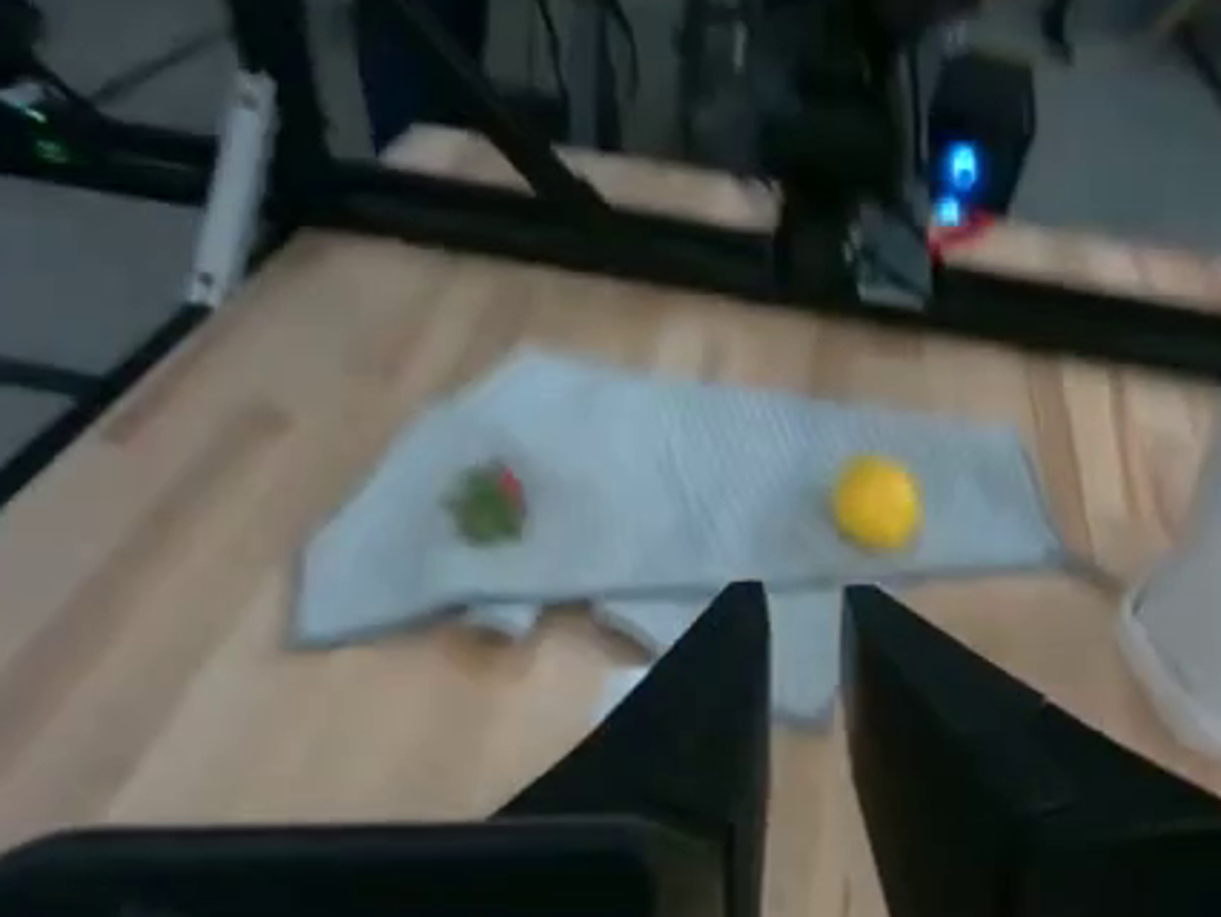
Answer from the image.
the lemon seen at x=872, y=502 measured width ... 4.5cm
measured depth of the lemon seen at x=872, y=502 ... 47.0cm
